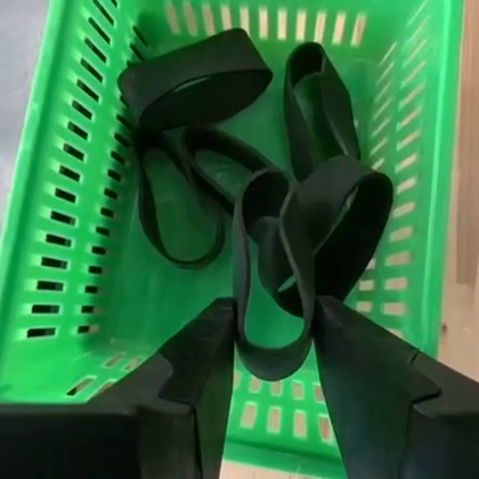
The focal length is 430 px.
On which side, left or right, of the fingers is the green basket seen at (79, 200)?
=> Left
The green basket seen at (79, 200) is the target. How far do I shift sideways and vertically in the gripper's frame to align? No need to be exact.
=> 6 centimetres to the left, then 2 centimetres up
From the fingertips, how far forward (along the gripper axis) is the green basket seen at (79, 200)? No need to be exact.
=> 4 centimetres
